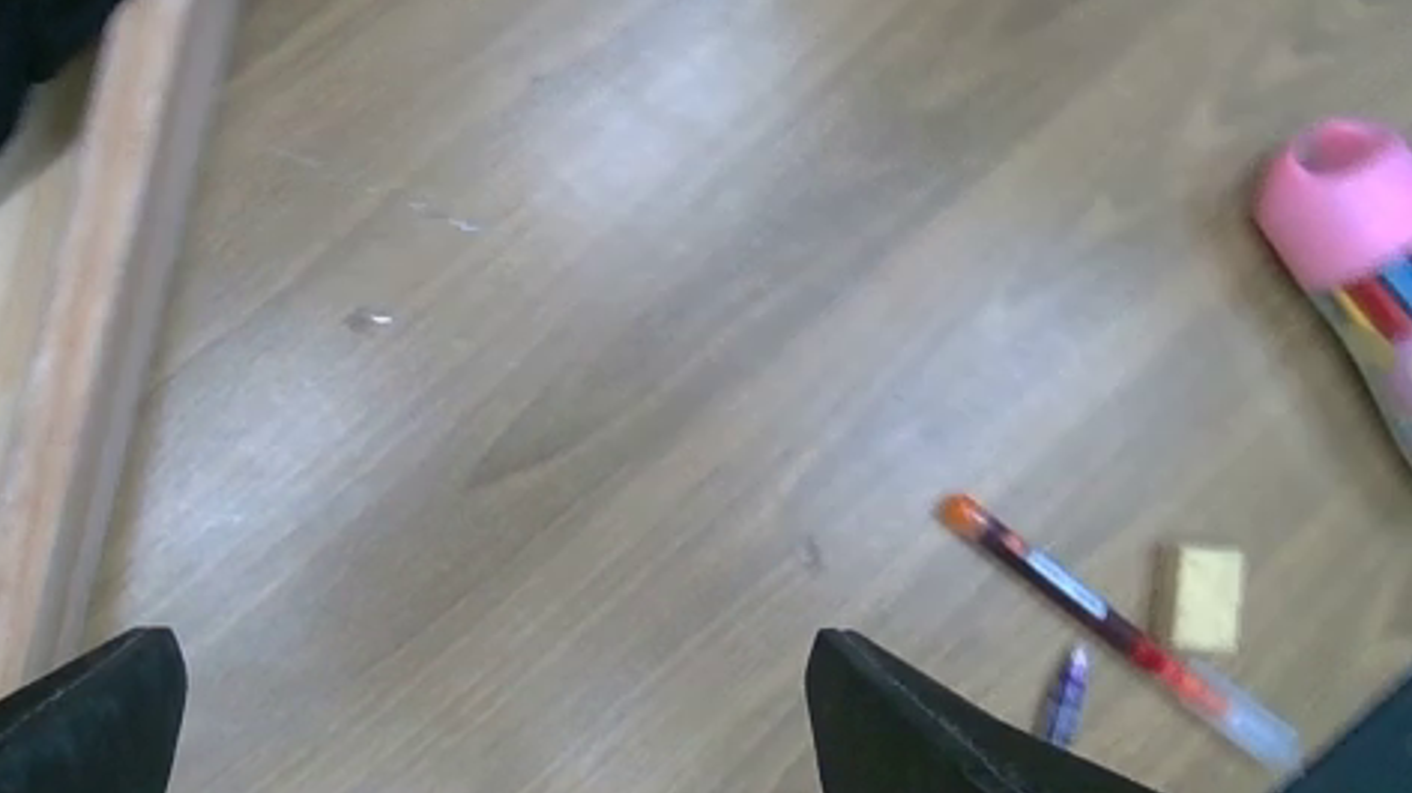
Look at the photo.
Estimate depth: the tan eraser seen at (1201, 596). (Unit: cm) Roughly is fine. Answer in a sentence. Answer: The tan eraser seen at (1201, 596) lies at roughly 37 centimetres from the camera.
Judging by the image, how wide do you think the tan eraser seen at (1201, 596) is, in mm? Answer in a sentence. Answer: Edge to edge, the tan eraser seen at (1201, 596) spans 25 millimetres.
